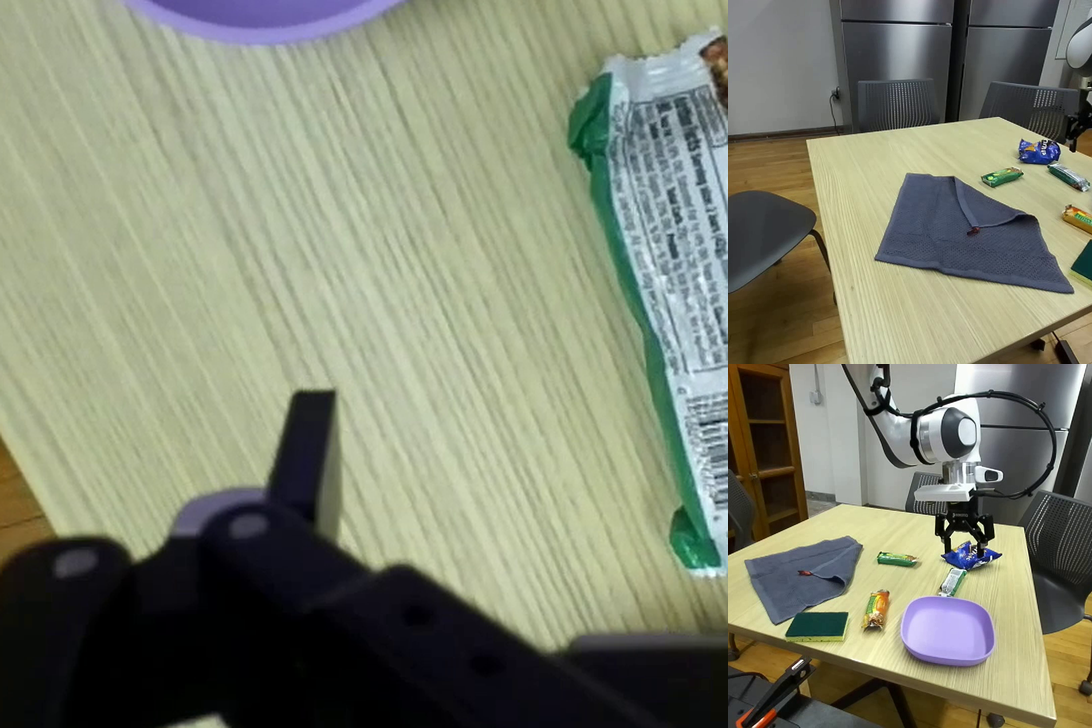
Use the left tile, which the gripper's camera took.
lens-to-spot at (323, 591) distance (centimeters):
10.0
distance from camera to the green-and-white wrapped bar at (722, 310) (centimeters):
22.2
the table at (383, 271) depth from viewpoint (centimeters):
26.6
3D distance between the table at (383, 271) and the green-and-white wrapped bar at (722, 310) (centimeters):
9.0
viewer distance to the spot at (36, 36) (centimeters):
26.6
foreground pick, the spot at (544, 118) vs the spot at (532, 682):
spot at (532, 682)
